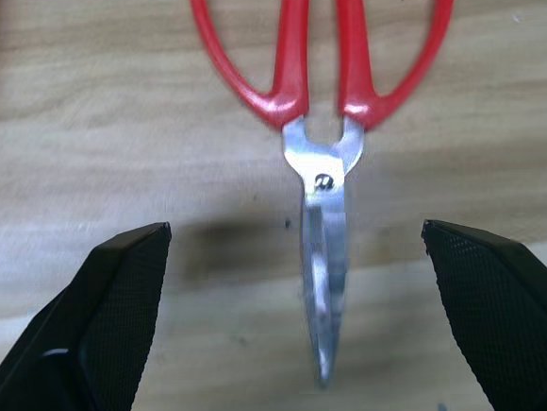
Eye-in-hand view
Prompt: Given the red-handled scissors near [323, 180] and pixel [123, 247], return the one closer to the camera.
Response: Pixel [123, 247].

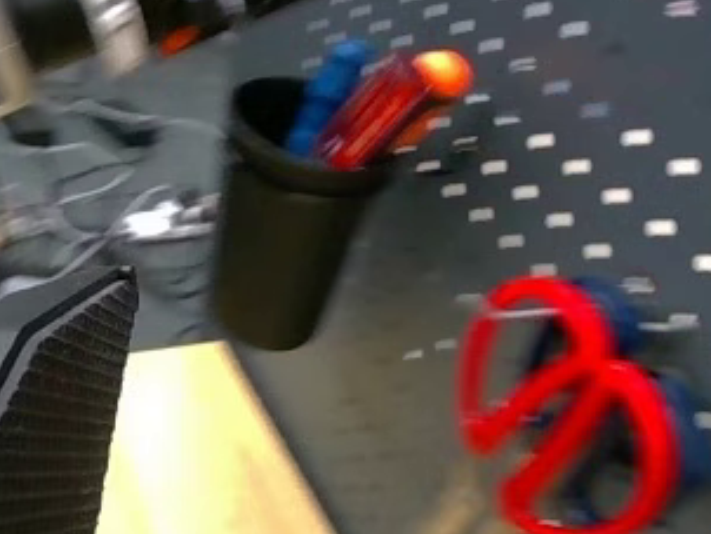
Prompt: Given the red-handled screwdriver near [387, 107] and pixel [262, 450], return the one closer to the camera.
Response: The red-handled screwdriver near [387, 107].

